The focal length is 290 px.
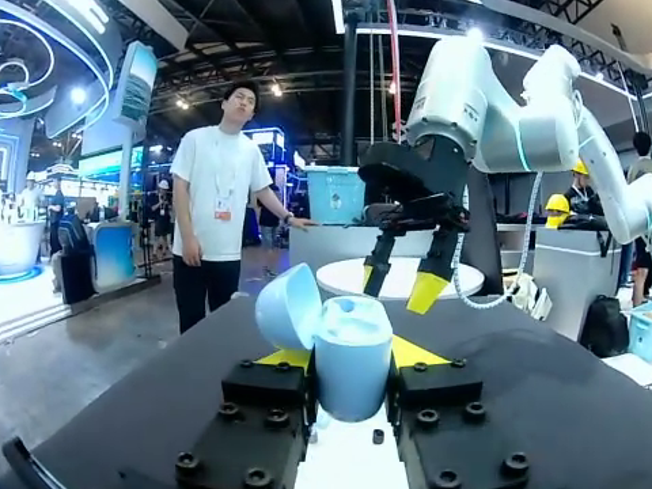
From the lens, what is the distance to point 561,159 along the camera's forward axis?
0.25 meters

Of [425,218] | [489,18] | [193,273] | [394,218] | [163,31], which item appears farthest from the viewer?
[163,31]

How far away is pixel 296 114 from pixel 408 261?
5.33m

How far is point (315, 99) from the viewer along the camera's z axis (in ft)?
18.16

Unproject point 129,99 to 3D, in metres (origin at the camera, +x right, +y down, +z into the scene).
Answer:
(-2.194, -1.515, 2.282)

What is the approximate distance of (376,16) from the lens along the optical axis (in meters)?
2.38

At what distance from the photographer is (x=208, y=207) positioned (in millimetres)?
1191

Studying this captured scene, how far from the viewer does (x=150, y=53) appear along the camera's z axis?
238.8 cm

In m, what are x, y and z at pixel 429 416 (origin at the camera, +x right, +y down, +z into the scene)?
(0.026, 0.046, 0.063)

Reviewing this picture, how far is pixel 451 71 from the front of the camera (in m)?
0.28

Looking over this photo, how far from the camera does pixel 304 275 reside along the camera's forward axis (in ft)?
0.34

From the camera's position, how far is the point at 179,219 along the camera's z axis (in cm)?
114.1

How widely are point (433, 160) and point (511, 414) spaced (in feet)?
0.94

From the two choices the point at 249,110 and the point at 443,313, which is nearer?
the point at 443,313

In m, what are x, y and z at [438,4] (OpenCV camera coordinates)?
(1.211, -2.730, 2.211)

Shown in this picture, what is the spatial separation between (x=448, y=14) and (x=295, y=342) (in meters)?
3.68

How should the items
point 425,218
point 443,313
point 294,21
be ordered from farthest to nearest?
1. point 294,21
2. point 443,313
3. point 425,218

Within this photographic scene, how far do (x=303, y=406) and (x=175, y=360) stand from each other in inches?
14.82

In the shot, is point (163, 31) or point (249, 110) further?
point (163, 31)

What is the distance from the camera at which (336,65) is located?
4904 millimetres

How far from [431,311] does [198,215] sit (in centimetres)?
103.6

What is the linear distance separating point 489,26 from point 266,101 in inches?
185.36

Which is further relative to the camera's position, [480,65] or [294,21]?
[294,21]
